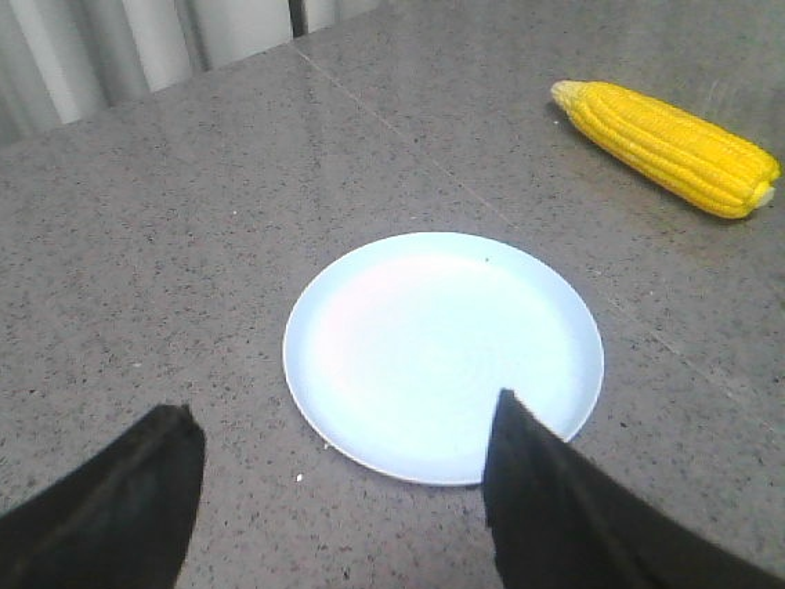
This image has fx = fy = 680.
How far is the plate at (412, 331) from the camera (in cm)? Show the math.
Real span ≈ 18.0 cm
Edges: (307, 418), (574, 291)
Span in pixels = sqrt((574 - 307)^2 + (418 - 291)^2) = 296 px
Depth = focal length * real span / span in pixels = 680 * 18.0 / 296 = 41.4 cm
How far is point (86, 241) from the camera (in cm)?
50.4
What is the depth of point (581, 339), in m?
0.398
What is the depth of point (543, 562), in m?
0.092
